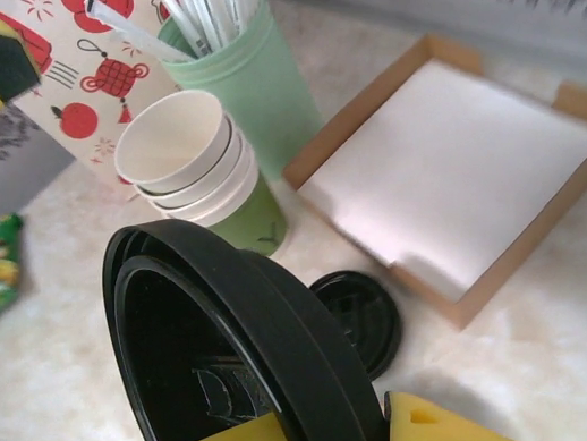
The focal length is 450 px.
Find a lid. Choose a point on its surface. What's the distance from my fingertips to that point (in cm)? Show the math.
Where the fingertips would meet: pixel (354, 420), depth ≈ 9.3 cm
Lid: pixel (365, 310), depth ≈ 35.8 cm
Ahead = object depth - fingertip depth = 35.8 - 9.3 = 26.5 cm
Right of the fingertips ≈ 1.0 cm
Down from the fingertips ≈ 1.1 cm
Distance = √(ahead² + right² + down²) = √(26.5² + 1.0² + 1.1²) = 26.5 cm
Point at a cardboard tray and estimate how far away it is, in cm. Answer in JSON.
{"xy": [579, 102], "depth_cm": 36.7}
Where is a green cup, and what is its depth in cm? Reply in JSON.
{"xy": [254, 77], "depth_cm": 38.6}
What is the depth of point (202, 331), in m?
0.112
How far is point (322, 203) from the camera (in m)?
0.414
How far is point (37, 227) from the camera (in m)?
0.568
